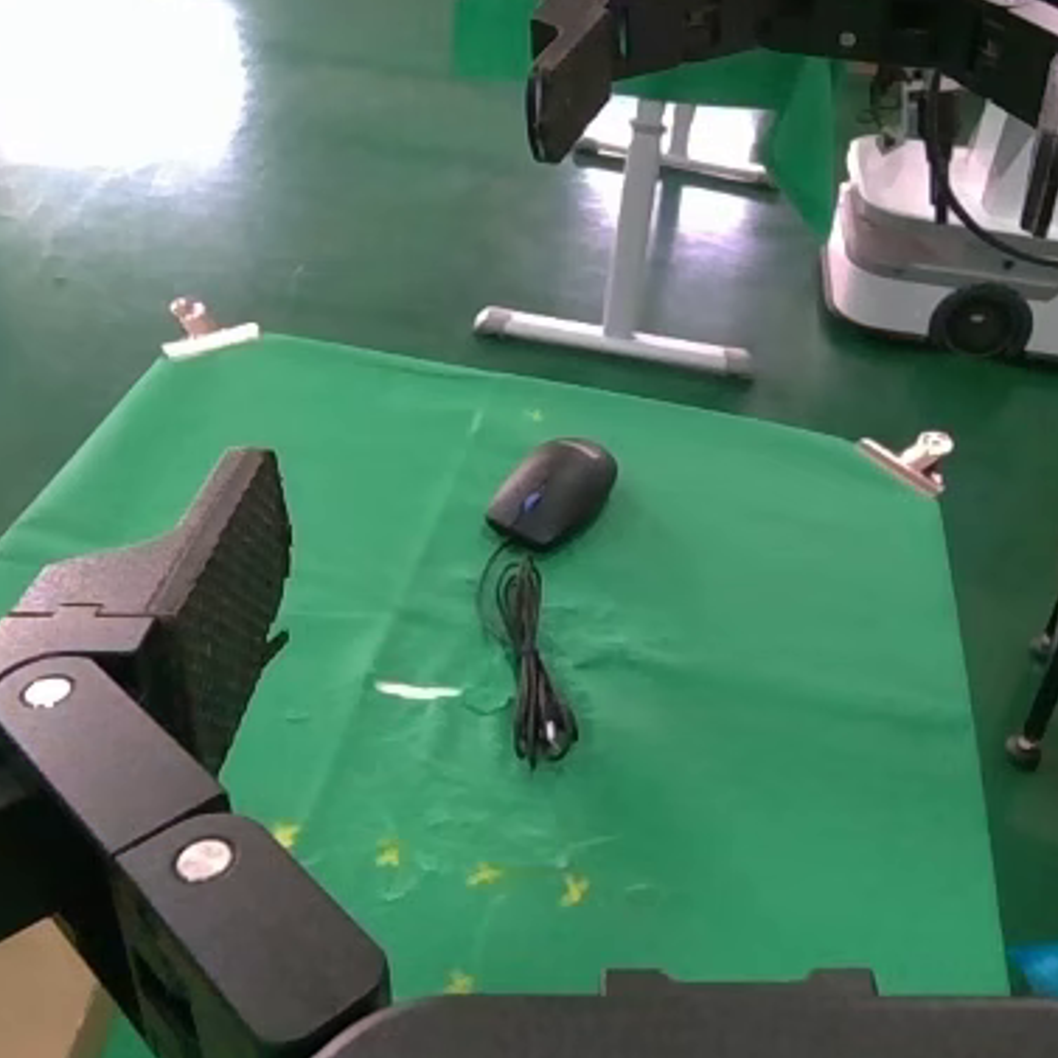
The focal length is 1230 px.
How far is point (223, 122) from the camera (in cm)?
274.4
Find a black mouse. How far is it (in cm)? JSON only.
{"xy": [554, 489], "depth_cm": 76.1}
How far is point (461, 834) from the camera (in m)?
0.58
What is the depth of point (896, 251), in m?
2.16
